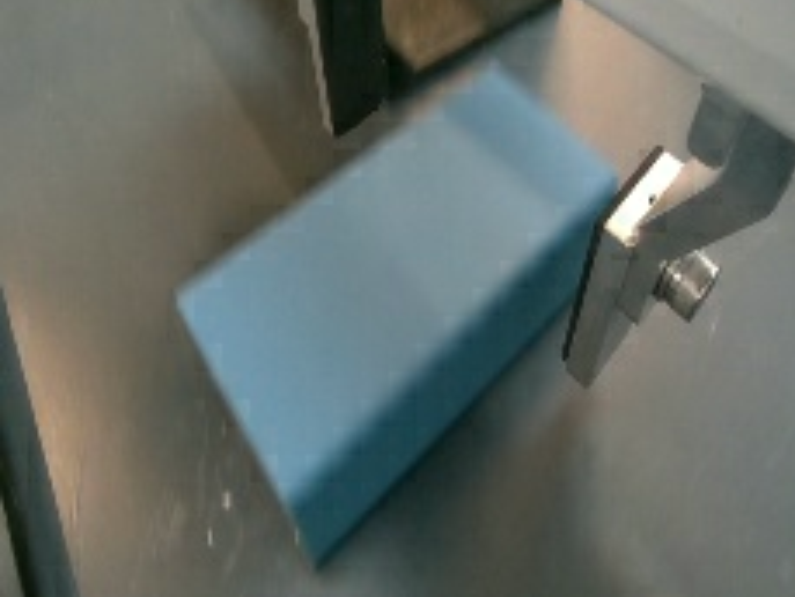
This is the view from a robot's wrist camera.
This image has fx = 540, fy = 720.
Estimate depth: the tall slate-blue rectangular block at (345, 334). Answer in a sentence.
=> From where the picture was taken, the tall slate-blue rectangular block at (345, 334) is about 11.7 cm away.
